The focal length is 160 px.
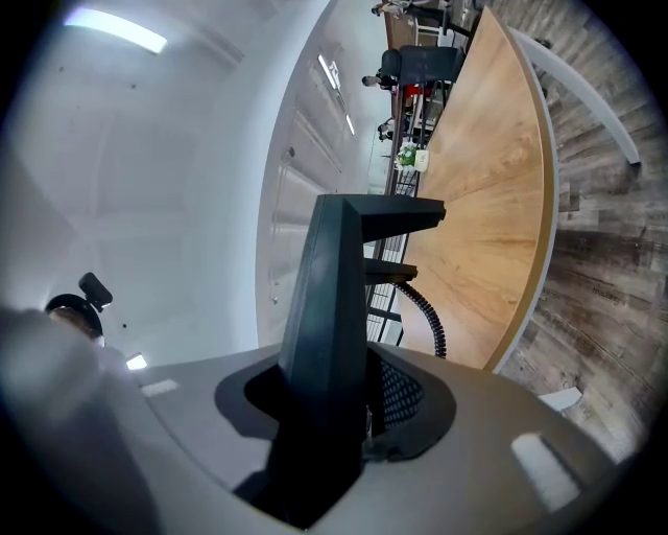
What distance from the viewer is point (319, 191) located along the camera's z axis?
216.68 inches

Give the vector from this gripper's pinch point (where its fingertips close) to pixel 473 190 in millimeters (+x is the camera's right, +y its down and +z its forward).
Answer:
(329, -234, 166)

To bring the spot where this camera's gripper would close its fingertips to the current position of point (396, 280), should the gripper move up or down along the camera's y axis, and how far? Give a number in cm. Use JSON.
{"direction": "up", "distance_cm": 4.0}

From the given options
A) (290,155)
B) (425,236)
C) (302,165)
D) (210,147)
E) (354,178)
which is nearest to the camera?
(425,236)

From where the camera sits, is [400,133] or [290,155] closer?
[400,133]

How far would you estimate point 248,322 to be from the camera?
1785mm

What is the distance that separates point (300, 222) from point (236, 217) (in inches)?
144.56

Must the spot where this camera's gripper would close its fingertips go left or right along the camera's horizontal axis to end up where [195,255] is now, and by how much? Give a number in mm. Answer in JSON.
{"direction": "left", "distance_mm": 1737}

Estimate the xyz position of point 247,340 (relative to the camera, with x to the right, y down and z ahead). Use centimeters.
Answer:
(-118.8, 98.1, 187.1)

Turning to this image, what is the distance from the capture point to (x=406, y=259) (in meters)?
0.964

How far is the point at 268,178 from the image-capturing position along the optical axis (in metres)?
1.427

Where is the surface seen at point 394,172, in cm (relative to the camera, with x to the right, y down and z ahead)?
(44.9, -72.6, 104.6)

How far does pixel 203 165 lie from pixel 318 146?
4.249 m

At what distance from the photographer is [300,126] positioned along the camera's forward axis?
3296 mm

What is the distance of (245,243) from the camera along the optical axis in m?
1.548

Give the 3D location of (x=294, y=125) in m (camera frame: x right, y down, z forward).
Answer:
(-1.021, -3.624, 3.119)

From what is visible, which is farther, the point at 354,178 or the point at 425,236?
the point at 354,178

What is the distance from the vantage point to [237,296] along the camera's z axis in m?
1.713

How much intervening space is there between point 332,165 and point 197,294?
6198 millimetres

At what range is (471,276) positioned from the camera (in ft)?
0.834

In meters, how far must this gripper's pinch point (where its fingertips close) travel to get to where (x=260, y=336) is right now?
2.212

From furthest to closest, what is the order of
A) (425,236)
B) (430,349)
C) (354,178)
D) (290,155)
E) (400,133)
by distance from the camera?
(354,178) > (290,155) > (400,133) > (425,236) > (430,349)

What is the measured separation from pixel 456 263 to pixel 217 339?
273.8 cm

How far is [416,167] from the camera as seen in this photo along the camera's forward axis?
0.752 meters

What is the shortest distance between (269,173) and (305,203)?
379.4 centimetres

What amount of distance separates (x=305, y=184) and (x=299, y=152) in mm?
1055

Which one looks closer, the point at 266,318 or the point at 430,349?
the point at 430,349
